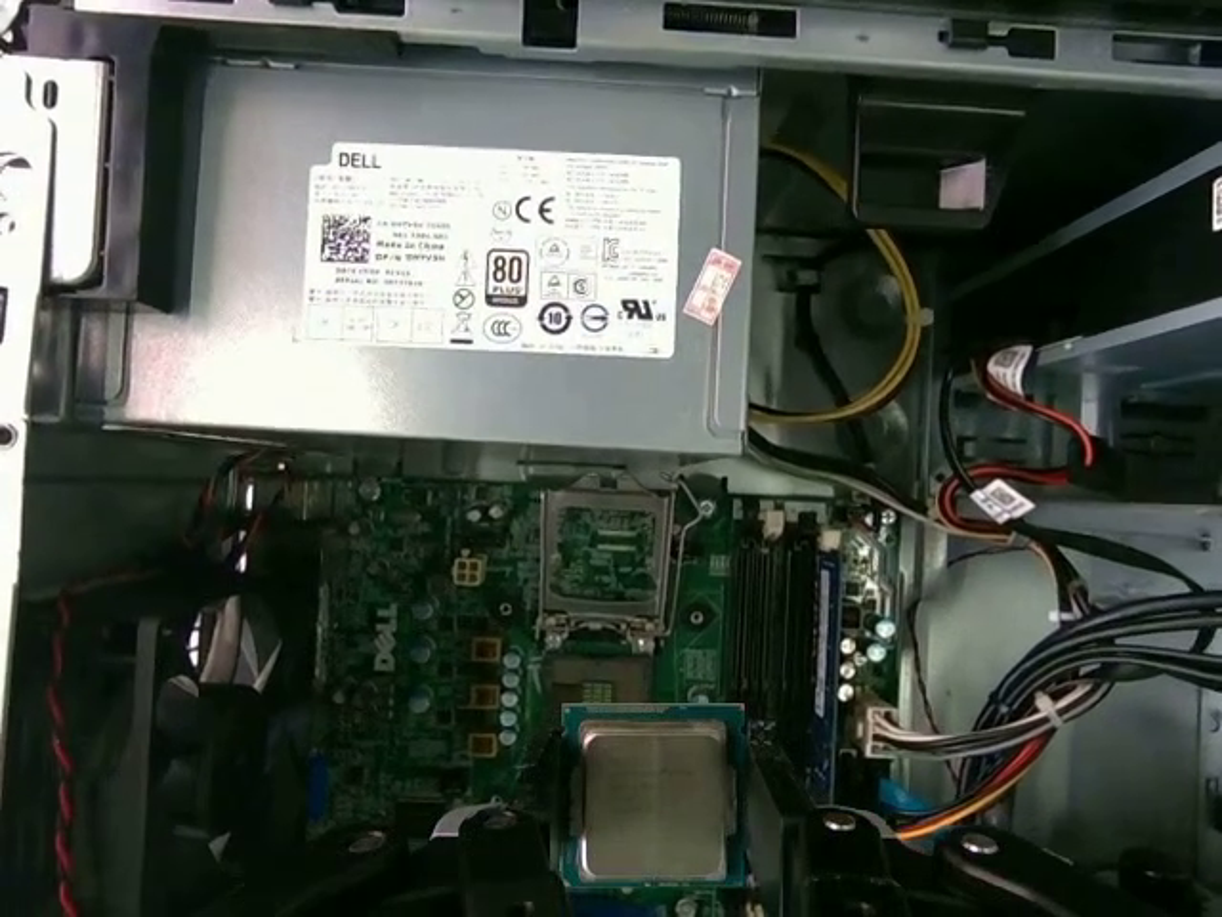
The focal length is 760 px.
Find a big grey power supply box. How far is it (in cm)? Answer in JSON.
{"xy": [440, 247], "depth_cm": 15.8}
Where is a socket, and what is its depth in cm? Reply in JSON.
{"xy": [606, 669], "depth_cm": 30.1}
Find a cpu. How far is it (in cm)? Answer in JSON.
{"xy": [653, 793], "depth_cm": 15.3}
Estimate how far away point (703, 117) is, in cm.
15.9
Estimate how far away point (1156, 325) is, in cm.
19.5
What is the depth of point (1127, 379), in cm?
26.8
